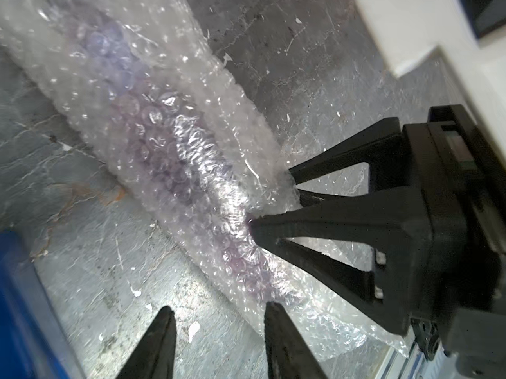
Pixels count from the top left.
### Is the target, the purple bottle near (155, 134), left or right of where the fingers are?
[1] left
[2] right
1

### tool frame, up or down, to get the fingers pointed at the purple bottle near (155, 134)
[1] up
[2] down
1

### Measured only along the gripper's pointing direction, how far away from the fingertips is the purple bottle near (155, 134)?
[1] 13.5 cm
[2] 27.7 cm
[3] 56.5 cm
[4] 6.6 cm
4

